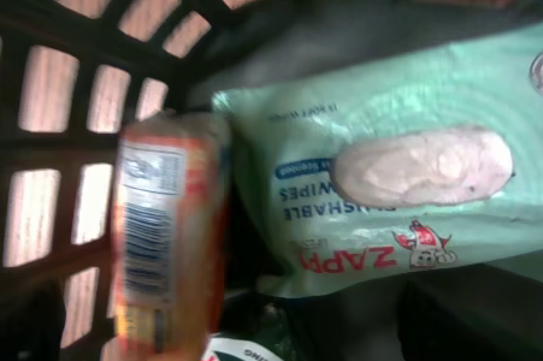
Query: A person facing the same way as the camera: which side of the barcode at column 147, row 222 is the green wipes pack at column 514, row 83 on for them, right or left?
Result: right
Query: If the gripper were lined up over the barcode but meant to reach the green wipes pack, which way should it shift in the image, right or left?
Result: right
Query: With y measured downward from the top of the image, whose center has the lower y number, the green wipes pack or the barcode?
Result: the green wipes pack
